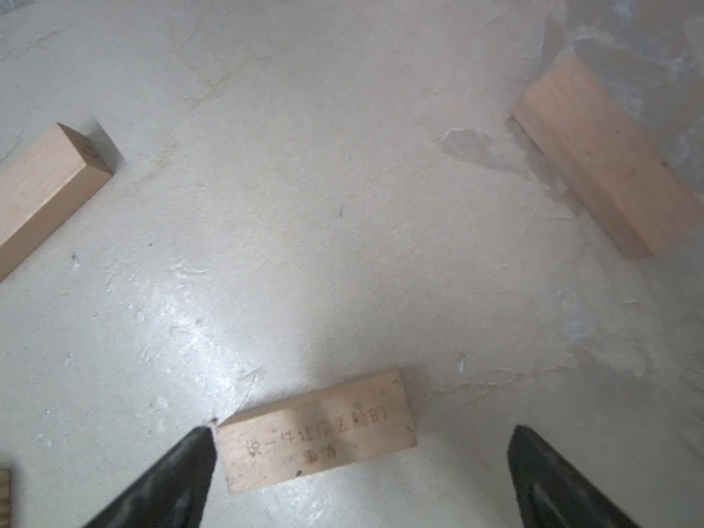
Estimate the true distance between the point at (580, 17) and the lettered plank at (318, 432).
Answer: 19.6 cm
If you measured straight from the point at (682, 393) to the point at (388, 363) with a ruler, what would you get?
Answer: 11.5 cm
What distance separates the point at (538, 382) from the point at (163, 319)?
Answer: 16.3 cm
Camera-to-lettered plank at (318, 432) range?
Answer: 12.6 cm
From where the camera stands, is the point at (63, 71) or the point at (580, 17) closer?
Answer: The point at (580, 17)
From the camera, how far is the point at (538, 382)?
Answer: 13.0 cm
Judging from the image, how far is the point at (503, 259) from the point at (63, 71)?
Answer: 22.6 cm
